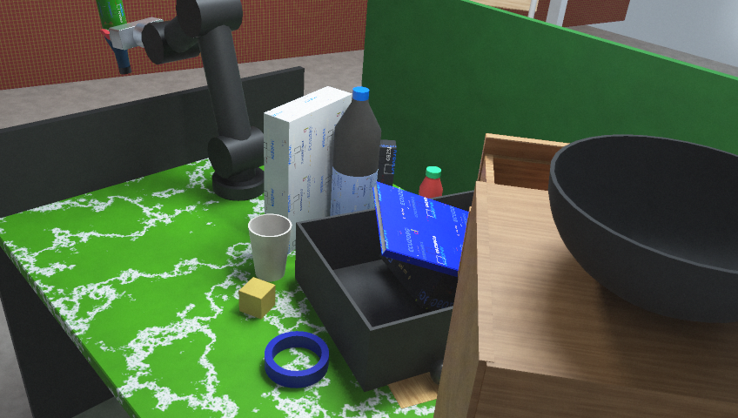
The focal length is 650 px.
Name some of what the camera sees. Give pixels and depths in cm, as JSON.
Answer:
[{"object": "bowl", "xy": [655, 213], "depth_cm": 50.9}, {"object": "cup", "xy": [270, 246], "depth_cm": 112.6}, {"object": "book", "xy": [419, 229], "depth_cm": 105.8}, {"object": "bottle", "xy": [110, 20], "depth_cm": 158.6}]

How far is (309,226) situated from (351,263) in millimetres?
133

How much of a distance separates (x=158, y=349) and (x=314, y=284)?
0.267 metres

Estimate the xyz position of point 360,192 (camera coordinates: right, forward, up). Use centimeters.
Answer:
(-1.6, 123.7, 3.2)

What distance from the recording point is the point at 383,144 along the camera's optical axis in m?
1.317

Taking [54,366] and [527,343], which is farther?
[54,366]

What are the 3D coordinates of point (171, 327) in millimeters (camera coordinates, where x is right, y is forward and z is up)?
(-320, 1052, -193)

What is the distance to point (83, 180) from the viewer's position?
1.375m

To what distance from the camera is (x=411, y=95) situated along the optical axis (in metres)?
1.735

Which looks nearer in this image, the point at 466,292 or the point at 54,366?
the point at 466,292

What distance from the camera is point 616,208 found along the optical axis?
50.9cm

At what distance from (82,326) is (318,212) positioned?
478 millimetres

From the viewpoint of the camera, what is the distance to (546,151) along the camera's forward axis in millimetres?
684

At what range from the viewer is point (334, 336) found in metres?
1.044

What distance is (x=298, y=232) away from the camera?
113.0 cm

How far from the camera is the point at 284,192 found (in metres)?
1.188

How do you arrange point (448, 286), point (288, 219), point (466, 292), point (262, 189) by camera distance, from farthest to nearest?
1. point (262, 189)
2. point (288, 219)
3. point (448, 286)
4. point (466, 292)

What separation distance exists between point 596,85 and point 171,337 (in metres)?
0.961
